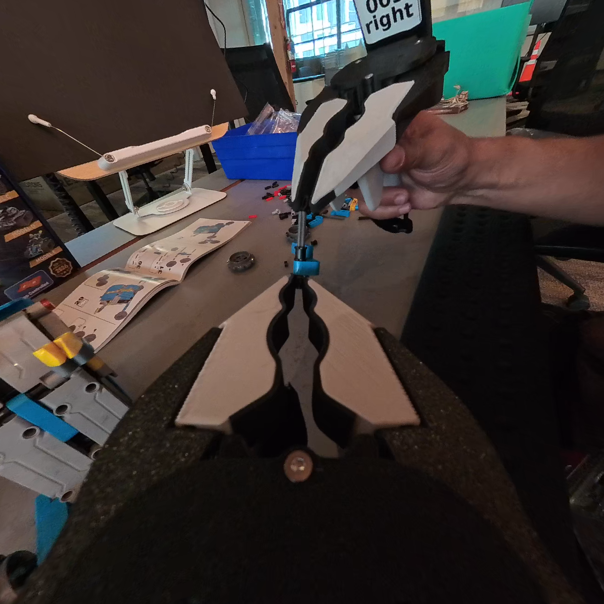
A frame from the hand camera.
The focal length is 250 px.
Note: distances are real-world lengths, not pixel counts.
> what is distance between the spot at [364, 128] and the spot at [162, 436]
16.5 cm
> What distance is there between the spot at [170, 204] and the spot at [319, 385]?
64.1 cm
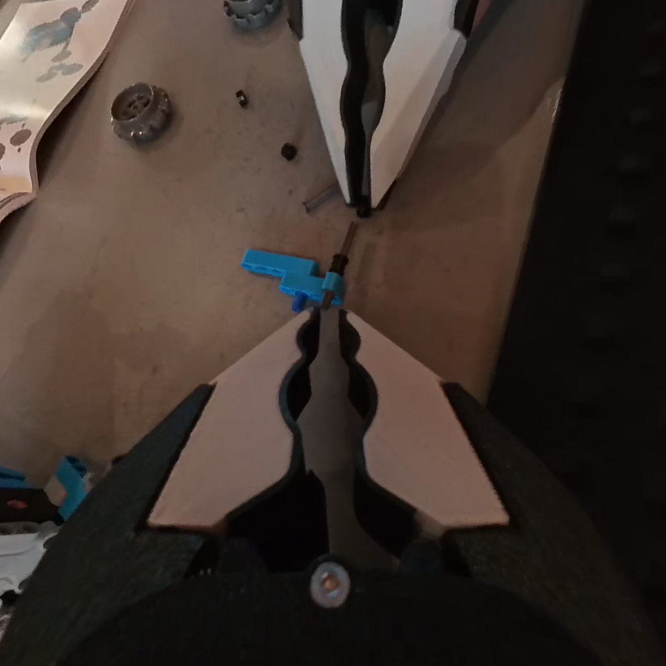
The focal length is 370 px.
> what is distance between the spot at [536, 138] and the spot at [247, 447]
18.2 cm
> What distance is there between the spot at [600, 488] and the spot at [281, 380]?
9.8 cm
